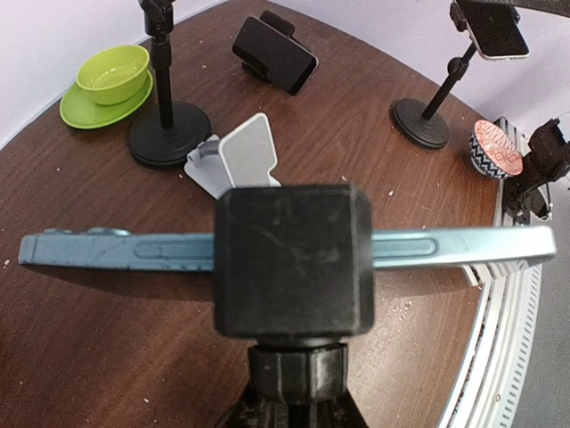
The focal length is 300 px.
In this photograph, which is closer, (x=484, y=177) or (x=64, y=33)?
(x=64, y=33)

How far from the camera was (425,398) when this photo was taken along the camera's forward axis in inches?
10.93

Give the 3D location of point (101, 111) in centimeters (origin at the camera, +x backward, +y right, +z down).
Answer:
(-35.2, -27.7, -16.0)

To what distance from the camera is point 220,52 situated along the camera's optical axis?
46.5 centimetres

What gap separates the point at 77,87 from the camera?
354 mm

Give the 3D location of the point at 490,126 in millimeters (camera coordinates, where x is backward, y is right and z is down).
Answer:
(-451, 362, -178)

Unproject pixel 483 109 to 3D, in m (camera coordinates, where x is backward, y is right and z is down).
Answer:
(-0.601, 0.467, -0.279)

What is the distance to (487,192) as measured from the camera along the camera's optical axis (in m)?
0.444

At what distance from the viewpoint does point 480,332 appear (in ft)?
1.070

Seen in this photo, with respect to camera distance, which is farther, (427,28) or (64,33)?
(427,28)

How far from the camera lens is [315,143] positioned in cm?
40.3

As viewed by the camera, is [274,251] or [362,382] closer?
[274,251]

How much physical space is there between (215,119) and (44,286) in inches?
12.08

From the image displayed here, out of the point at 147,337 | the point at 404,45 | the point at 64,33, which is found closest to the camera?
the point at 147,337

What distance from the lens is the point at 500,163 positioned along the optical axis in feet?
1.514

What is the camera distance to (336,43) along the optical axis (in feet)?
1.803

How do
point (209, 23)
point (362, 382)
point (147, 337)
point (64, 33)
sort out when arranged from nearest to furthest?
point (147, 337)
point (362, 382)
point (64, 33)
point (209, 23)

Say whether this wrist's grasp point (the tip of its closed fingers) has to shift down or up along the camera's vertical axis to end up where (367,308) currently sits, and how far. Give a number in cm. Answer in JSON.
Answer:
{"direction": "up", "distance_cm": 4.0}

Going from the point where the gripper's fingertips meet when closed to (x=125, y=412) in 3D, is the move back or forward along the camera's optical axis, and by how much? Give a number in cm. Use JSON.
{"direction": "forward", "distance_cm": 12.4}

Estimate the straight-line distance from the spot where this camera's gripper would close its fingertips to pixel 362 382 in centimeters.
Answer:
22.7

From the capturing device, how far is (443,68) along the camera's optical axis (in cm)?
57.0

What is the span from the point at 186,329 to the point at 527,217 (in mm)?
566

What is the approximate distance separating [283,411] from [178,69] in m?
0.503

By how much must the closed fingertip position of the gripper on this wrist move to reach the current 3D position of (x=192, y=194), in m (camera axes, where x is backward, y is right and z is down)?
(-0.240, -0.117, -0.085)

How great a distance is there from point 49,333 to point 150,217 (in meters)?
0.177

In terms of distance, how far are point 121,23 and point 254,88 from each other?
0.297 meters

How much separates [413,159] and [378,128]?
0.242ft
